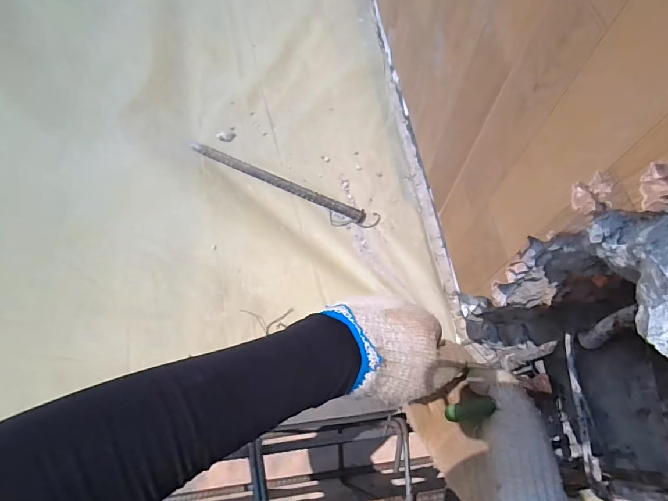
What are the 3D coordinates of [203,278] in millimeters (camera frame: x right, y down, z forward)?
(-199, 42, 579)

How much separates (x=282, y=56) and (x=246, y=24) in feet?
0.412

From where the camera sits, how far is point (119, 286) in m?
0.615

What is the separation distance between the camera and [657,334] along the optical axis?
0.175 m

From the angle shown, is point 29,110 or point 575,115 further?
point 29,110

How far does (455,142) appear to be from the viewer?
346mm

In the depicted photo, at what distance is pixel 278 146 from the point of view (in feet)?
2.250

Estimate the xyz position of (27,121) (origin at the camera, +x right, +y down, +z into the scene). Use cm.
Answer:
(-58.2, -24.5, 72.2)

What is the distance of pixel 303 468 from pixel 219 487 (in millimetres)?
148

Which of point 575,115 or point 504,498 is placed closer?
point 575,115

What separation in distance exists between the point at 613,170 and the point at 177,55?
0.859 m

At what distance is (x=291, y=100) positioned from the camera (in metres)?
0.731

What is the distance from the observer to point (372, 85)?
738 millimetres

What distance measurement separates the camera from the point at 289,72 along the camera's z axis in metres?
0.763

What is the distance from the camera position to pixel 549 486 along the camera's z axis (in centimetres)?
27.9

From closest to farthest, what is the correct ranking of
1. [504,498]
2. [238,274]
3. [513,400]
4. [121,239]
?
1. [504,498]
2. [513,400]
3. [238,274]
4. [121,239]

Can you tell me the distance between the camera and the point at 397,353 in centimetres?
26.4

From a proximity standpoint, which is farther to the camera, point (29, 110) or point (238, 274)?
point (29, 110)

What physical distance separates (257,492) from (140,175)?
20.57 inches

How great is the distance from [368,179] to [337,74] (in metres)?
0.252

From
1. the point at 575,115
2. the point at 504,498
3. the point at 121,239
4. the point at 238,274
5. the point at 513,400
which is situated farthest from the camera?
the point at 121,239

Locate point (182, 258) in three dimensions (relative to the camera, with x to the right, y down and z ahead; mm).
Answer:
(-237, 12, 595)

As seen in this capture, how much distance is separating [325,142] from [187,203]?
26.5cm
